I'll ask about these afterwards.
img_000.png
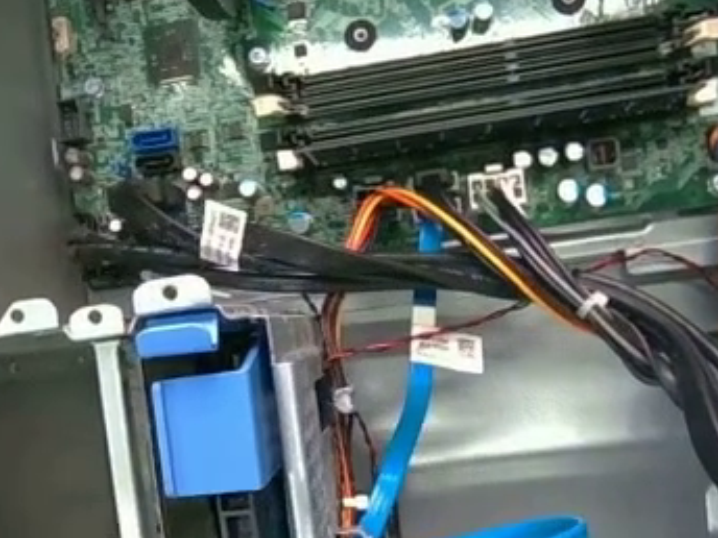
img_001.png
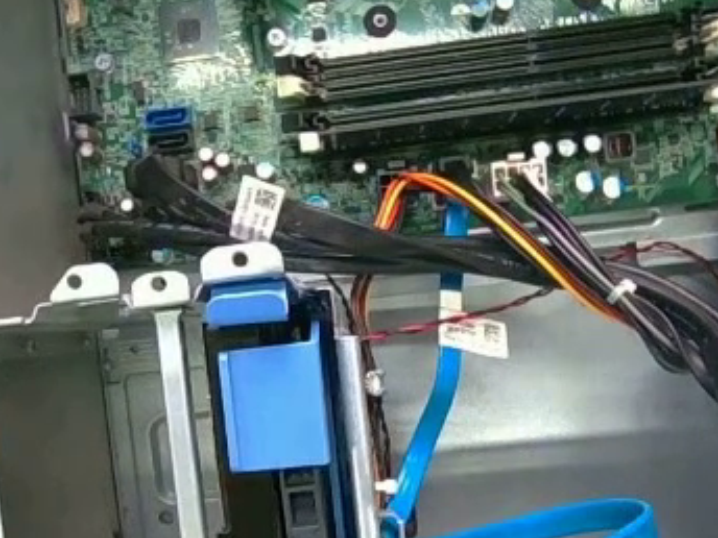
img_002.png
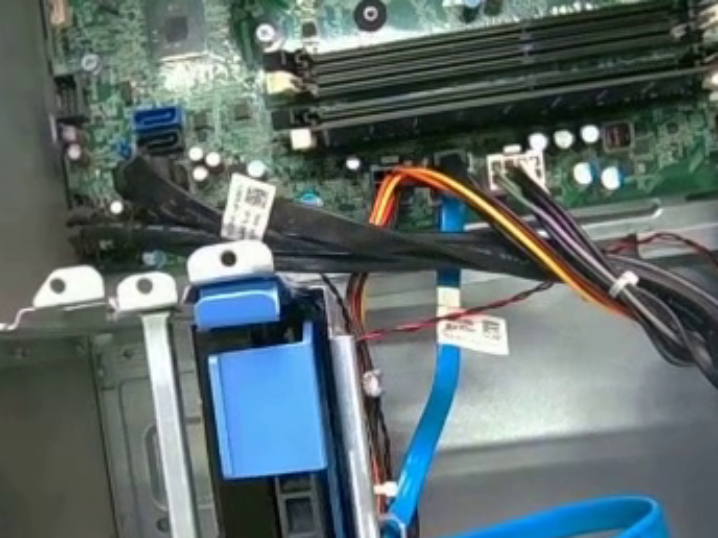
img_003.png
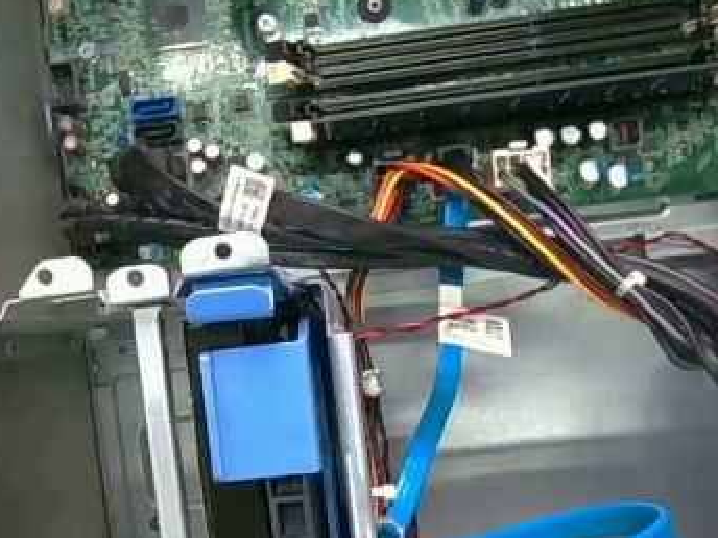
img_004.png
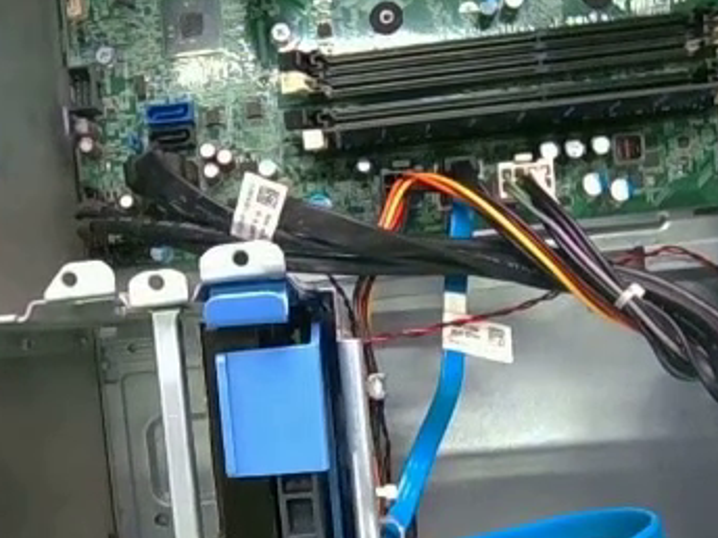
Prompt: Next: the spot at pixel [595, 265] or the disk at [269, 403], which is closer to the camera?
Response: the disk at [269, 403]

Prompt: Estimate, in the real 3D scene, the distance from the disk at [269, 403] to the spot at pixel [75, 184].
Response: 17 centimeters

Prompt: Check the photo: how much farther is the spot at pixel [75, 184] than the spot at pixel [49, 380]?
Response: 4 centimeters

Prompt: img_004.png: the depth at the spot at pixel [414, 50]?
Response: 31 centimeters

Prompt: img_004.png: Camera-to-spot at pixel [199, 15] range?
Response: 32 centimeters

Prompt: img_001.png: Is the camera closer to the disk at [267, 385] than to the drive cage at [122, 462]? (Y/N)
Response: Y

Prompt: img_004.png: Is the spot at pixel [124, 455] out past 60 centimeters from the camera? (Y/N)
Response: N

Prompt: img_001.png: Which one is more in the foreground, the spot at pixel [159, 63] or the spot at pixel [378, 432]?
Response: the spot at pixel [378, 432]

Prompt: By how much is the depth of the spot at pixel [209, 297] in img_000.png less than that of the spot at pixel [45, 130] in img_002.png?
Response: 12 centimeters

